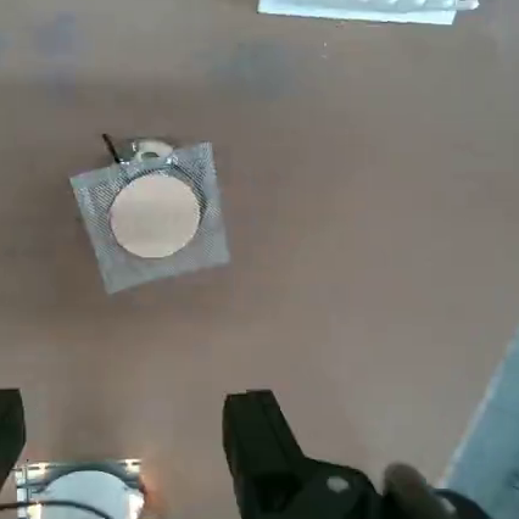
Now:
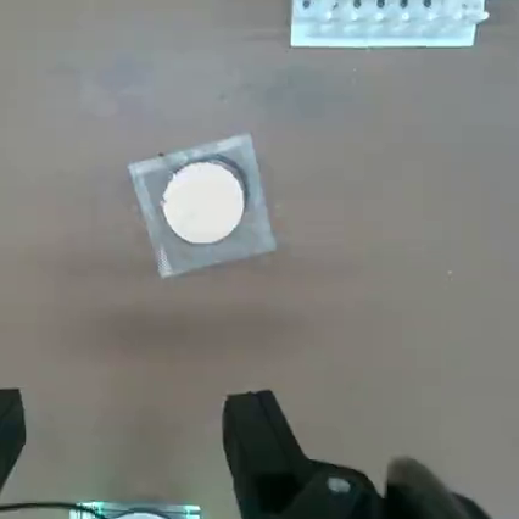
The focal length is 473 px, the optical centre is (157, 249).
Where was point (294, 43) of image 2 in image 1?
[261, 9]
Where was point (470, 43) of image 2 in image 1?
[450, 21]
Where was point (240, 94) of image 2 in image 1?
[196, 66]
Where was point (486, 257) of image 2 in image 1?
[425, 241]
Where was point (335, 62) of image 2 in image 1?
[305, 34]
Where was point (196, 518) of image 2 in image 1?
[137, 468]
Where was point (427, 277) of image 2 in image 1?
[368, 259]
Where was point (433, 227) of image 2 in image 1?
[381, 212]
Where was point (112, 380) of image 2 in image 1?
[54, 360]
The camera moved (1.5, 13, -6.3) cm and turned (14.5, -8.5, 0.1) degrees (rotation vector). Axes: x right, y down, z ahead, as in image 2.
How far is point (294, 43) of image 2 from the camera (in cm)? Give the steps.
Match in image 1: (261, 9)
Lens distortion: small
Without the rotation = (261, 9) rotated by (-14.5, 8.5, -0.1) degrees = (325, 138)
Disparity in y = 138 - 43 = 95 px
Pixels from centre = 138 - 249 = -111 px
Depth = (focal length × move down - pixels from centre × move ahead) / disparity = (473 × 13 - (-111) × (-6.3)) / 95 = (6149 - 699.3) / 95 = 5449.7 / 95 = 57.4 cm
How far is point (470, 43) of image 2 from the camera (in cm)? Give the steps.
Match in image 1: (450, 21)
Lens distortion: small
Without the rotation = (450, 21) rotated by (-14.5, 8.5, -0.1) degrees = (525, 139)
Disparity in y = 139 - 43 = 96 px
Pixels from centre = 139 - 249 = -110 px
Depth = (focal length × move down - pixels from centre × move ahead) / disparity = (473 × 13 - (-110) × (-6.3)) / 96 = (6149 - 693) / 96 = 5456 / 96 = 56.8 cm
